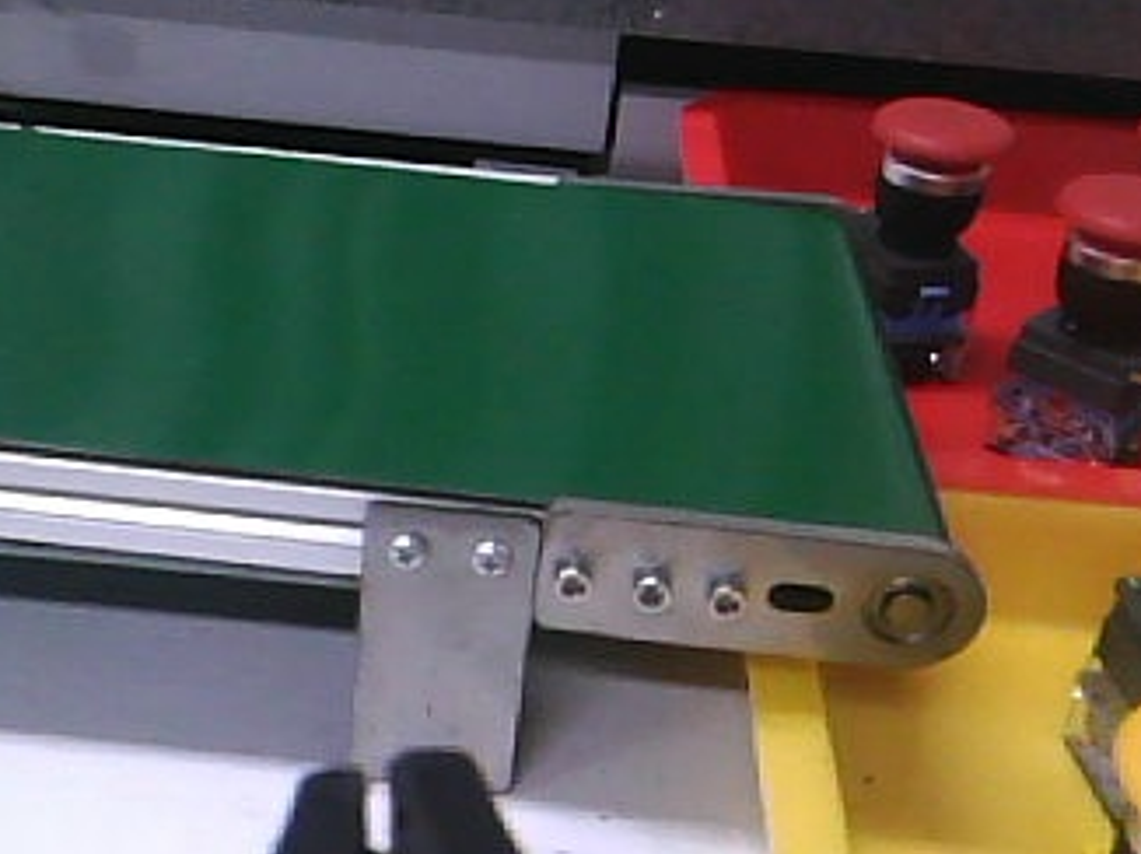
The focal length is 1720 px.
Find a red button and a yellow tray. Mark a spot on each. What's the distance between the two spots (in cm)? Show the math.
Red button: at (946, 134), depth ≈ 47.1 cm
Yellow tray: at (929, 813), depth ≈ 35.4 cm
Offset in the image plane ≈ 16.4 cm
Depth offset = 47.1 - 35.4 = 11.7 cm
Straight-line distance = sqrt(offset in the image plane^2 + depth offset^2) = sqrt(16.4^2 + 11.7^2) = 20.1 cm
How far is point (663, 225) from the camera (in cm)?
43.0
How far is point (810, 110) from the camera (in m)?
0.608
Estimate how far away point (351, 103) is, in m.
0.635
